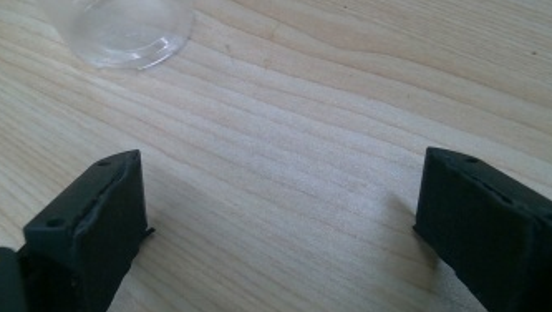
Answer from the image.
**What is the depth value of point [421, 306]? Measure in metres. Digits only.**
0.096

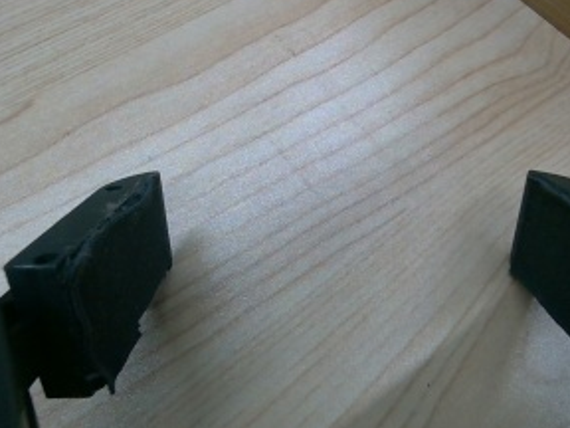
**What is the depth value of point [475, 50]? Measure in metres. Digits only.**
0.122

